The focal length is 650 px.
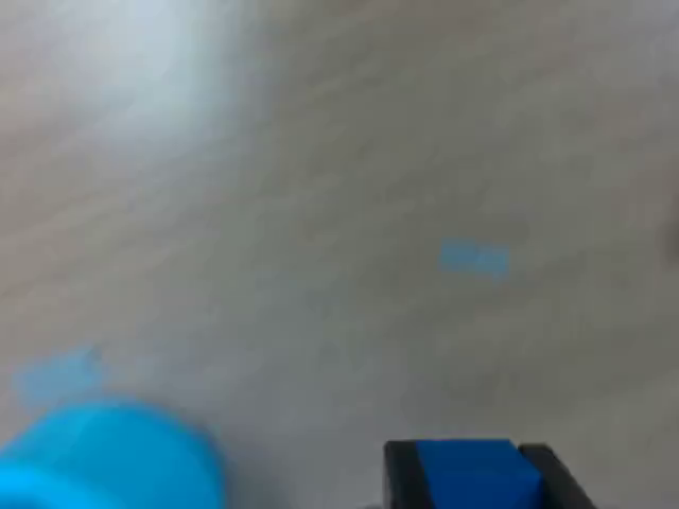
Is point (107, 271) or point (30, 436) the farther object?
point (107, 271)

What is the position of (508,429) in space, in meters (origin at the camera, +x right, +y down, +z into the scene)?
(0.062, 0.063, 0.237)

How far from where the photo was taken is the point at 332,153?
0.217 m

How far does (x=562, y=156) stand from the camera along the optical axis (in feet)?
0.702

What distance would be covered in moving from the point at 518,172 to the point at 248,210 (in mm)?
92

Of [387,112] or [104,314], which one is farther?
[104,314]

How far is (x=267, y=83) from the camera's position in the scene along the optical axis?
21.3cm

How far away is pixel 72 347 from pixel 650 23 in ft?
0.733

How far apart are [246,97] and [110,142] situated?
0.161 ft

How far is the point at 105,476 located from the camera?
18.4cm

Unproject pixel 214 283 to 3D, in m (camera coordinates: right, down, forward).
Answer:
(-0.044, 0.010, 0.230)

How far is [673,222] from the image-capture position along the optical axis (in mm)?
217

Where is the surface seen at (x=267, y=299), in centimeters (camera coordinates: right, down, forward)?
(-2.5, 1.5, 23.0)

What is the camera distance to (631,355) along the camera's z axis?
0.747 ft

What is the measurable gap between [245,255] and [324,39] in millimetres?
77

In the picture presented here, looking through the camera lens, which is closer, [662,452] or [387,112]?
[387,112]

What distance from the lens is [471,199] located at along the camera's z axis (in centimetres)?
21.9

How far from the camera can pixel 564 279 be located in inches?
8.78

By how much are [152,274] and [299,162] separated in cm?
6.6

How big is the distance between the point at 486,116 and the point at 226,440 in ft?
0.489

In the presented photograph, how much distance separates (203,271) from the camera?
22.9cm
